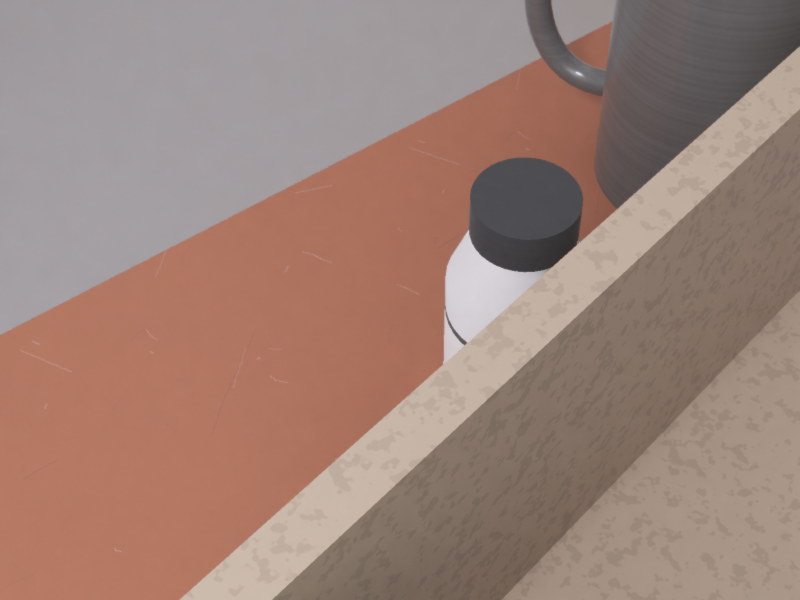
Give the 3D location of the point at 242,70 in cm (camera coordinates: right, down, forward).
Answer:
(-17.9, -26.1, 156.8)

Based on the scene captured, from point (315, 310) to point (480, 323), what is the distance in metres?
0.114

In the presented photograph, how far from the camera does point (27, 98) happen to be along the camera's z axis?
5.063 ft

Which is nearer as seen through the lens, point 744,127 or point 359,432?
point 744,127

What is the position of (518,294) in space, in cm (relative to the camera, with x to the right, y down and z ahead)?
(3.2, -0.1, 37.2)

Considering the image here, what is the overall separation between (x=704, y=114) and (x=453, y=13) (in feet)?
3.955

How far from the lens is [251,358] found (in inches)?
18.46

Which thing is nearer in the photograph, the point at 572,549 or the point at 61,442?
the point at 572,549

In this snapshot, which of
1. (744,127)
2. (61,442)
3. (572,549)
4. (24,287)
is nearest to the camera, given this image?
(744,127)

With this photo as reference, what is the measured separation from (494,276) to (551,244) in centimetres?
2.0

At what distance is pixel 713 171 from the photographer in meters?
0.355

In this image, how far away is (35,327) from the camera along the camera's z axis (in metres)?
0.479

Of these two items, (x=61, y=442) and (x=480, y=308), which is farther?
(x=61, y=442)

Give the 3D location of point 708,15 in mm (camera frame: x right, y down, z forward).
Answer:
(95, -87, 424)

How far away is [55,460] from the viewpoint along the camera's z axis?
44.4cm

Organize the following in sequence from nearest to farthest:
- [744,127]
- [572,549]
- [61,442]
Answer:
[744,127] → [572,549] → [61,442]

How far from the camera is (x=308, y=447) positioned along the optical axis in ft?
1.463

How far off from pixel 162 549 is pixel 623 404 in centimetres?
14.8

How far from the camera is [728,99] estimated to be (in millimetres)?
447

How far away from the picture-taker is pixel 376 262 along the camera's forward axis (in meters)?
0.495

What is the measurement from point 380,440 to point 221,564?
0.045m

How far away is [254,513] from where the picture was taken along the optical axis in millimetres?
431

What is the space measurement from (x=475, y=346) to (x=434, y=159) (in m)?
0.217
